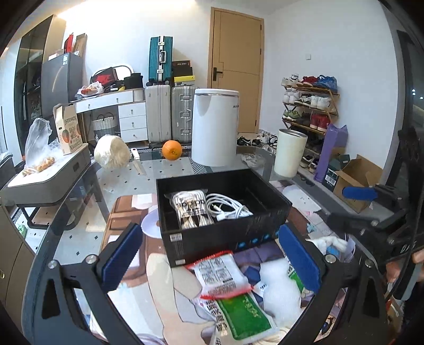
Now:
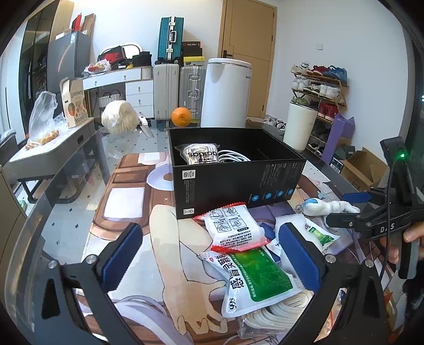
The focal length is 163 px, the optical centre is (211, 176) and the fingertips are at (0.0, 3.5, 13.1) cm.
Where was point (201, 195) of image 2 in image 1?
[190, 249]
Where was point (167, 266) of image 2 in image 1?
[165, 310]
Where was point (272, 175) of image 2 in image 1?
[257, 225]
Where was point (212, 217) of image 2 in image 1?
[201, 269]
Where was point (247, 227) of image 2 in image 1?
[231, 278]
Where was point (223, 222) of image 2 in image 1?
[210, 274]
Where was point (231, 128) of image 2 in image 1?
[217, 172]
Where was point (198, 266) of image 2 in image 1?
[190, 309]
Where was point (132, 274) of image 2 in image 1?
[137, 316]
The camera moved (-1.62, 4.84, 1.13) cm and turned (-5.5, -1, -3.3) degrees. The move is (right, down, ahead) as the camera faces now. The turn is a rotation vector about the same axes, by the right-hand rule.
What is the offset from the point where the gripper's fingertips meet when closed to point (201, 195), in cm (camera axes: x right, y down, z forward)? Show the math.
Same point in image 1: (190, 249)
Lens distortion: too large to triangulate
Estimated depth ≈ 17.7 cm
Right of the camera ≈ -1.0 cm
Down from the camera ≈ 2.2 cm
From the fingertips = (right, down, depth) − fingertips = (-1.0, 2.2, 17.7) − (0.0, 3.5, 13.1) = (-1.0, -1.3, 4.6) cm
Would the fingertips close on that exact spot? no
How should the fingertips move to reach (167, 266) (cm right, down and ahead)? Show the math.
Same point in image 1: (165, 310)
Lens distortion: too large to triangulate
Estimated depth ≈ 13.6 cm
Right of the camera ≈ -4.2 cm
Down from the camera ≈ 8.7 cm
From the fingertips = (right, down, depth) − fingertips = (-4.2, 8.7, 13.6) − (0.0, 3.5, 13.1) = (-4.2, 5.2, 0.5) cm
Would the fingertips close on that exact spot? no
